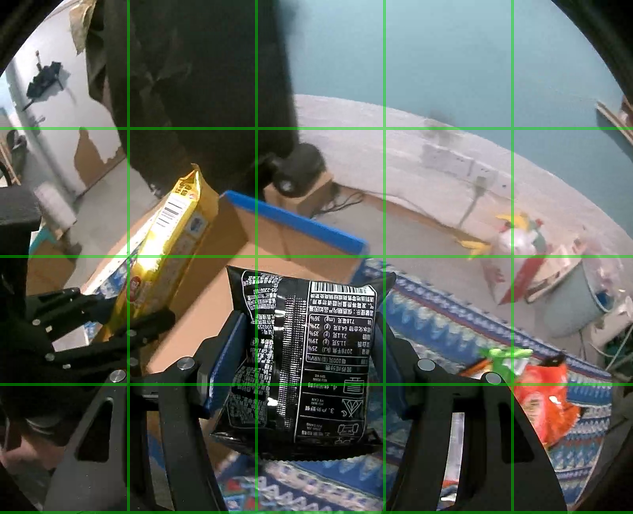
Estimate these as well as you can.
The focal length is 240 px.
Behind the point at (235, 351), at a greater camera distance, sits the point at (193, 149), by 492 millimetres.
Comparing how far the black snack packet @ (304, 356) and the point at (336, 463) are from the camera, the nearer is the black snack packet @ (304, 356).
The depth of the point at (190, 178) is 171 millimetres.
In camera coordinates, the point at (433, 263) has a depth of 775 millimetres.
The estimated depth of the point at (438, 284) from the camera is 731 millimetres.
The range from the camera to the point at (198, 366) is 72 millimetres.
